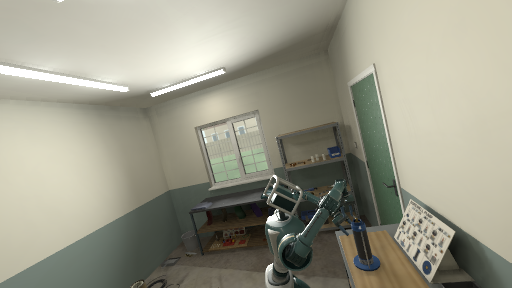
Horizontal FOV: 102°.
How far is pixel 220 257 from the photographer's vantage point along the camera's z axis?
322.2 cm

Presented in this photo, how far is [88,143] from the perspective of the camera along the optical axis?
9.137 feet

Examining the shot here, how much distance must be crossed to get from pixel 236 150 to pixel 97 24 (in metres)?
2.67

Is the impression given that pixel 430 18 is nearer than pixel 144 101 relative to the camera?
Yes

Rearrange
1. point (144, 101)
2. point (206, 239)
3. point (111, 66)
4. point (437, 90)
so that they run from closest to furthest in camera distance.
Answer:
point (437, 90)
point (111, 66)
point (144, 101)
point (206, 239)

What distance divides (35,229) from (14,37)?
185.7cm

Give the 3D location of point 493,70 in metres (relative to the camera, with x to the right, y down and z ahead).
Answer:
(0.780, -0.242, 0.683)

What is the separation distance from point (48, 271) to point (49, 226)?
43.7 centimetres

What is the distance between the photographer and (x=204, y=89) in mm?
3691

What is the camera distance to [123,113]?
345.3cm

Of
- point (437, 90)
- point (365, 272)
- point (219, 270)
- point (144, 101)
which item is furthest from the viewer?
point (144, 101)

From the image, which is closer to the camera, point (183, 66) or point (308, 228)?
point (308, 228)

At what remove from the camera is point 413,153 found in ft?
4.38

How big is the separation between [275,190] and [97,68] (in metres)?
2.01

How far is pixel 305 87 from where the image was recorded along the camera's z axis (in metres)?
3.33

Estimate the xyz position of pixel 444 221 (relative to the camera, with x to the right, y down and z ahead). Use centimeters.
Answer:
(106.1, 43.6, 117.0)

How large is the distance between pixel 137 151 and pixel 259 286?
280.9 cm

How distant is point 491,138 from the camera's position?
750mm

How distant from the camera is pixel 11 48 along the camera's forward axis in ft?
4.50

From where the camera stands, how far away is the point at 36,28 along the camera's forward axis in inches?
49.38

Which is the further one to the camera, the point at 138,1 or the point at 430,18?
the point at 138,1

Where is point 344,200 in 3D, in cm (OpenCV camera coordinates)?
(53.0, 33.8, 124.5)

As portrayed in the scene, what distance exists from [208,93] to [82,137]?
190.5 cm
